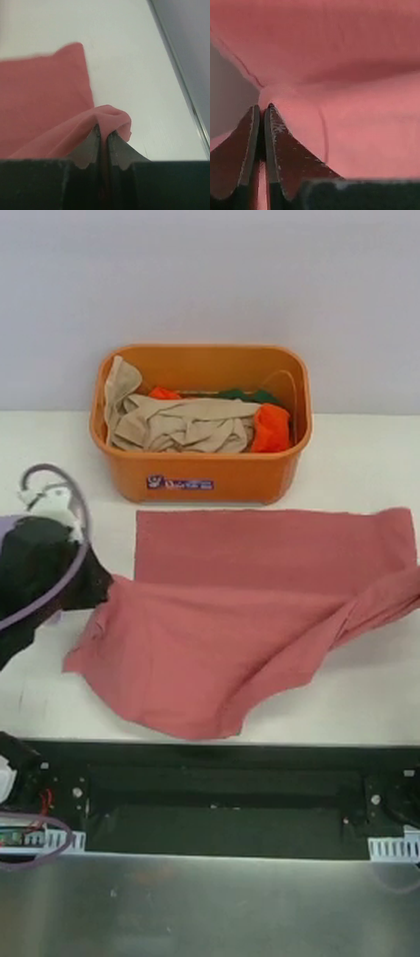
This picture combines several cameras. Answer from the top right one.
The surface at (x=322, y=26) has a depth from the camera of 14.4 inches.
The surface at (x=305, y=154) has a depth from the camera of 3.8 inches.
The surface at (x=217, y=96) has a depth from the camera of 13.4 inches.
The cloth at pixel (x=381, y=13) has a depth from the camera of 15.6 inches.
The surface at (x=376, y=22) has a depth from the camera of 15.5 inches.
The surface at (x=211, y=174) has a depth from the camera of 3.1 inches.
